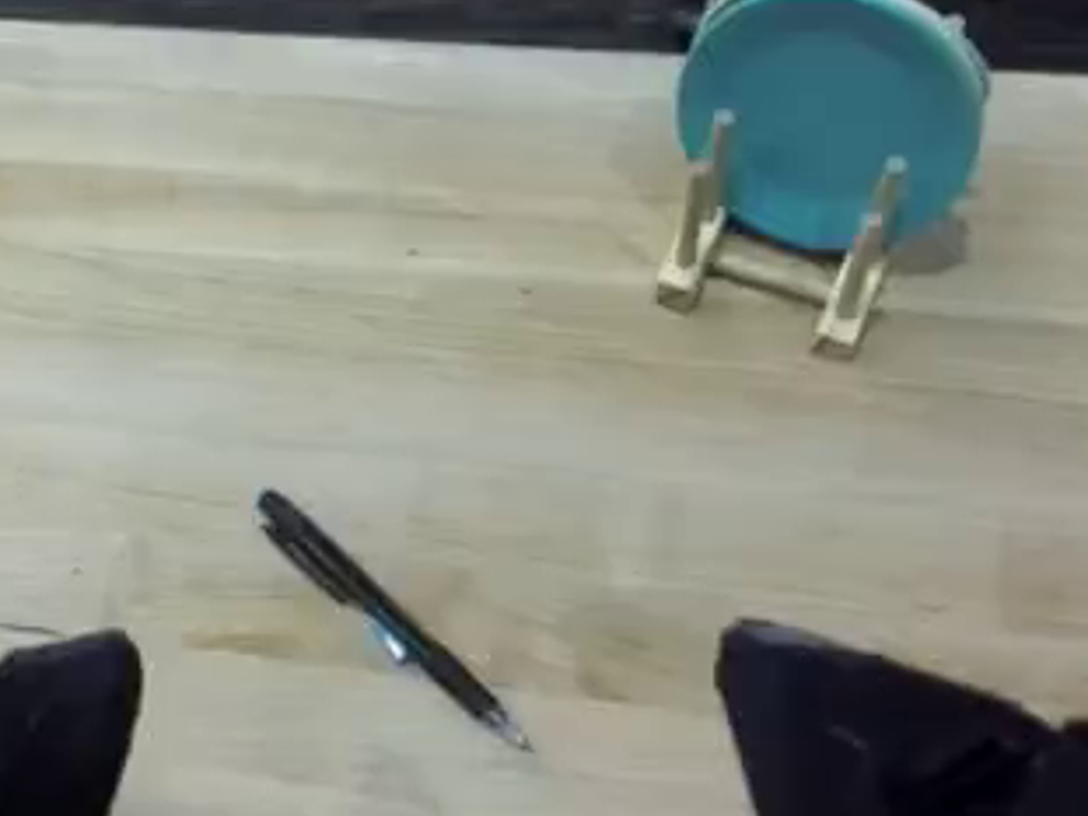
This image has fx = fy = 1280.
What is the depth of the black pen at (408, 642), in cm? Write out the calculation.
True size ≈ 14.0 cm
Edge pixels: (260, 501), (518, 747)
Size in the image = √((518 - 260)² + (747 - 501)²) = 356 px
Depth = focal length · true size / size in the image = 1280 · 14.0 / 356 = 50.3 cm
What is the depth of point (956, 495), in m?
0.489
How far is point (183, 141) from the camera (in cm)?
59.7
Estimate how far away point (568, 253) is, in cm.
55.1
